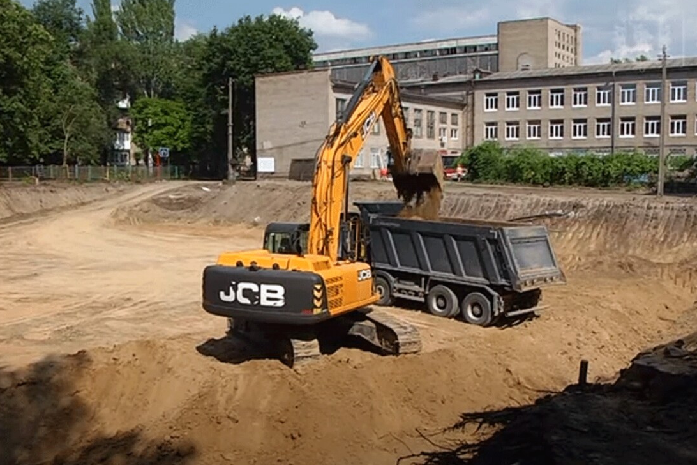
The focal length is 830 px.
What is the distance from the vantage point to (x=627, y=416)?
346 inches

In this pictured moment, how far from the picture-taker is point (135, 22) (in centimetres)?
7878

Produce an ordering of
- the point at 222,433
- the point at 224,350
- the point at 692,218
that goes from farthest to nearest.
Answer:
the point at 692,218 > the point at 224,350 > the point at 222,433

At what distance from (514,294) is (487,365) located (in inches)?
146

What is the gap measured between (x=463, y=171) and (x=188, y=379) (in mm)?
41578

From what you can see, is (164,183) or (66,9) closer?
(164,183)

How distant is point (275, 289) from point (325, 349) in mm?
2389

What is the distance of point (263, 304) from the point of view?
38.4 feet

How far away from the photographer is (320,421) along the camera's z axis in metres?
10.8

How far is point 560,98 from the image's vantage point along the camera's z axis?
64183 millimetres

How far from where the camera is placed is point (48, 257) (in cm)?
2887

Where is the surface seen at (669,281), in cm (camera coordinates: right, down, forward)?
(863, 131, 2235)

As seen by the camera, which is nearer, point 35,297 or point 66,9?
point 35,297

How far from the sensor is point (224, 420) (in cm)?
1097

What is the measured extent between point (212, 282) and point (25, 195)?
35.1 metres

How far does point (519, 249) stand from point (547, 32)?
223ft

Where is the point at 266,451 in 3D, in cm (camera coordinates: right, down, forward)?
(-102, 272, 1030)

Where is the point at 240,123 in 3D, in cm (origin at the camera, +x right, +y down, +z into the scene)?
(-836, -841, 6420)

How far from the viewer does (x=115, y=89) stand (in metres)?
76.4

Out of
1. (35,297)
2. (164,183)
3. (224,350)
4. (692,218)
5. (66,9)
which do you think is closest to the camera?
(224,350)

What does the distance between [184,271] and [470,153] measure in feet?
99.6

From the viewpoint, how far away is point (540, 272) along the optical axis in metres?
16.7

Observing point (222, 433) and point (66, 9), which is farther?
point (66, 9)
